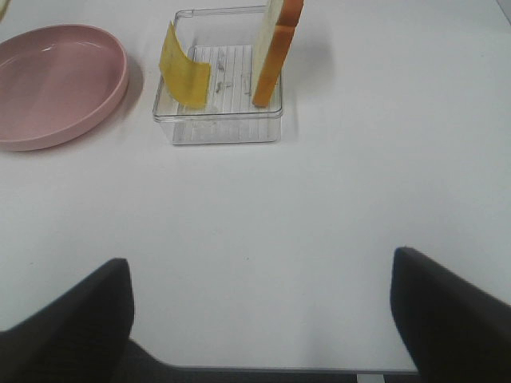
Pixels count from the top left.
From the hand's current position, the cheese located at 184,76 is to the left.
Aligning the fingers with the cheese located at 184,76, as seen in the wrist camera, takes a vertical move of fourteen millimetres up.
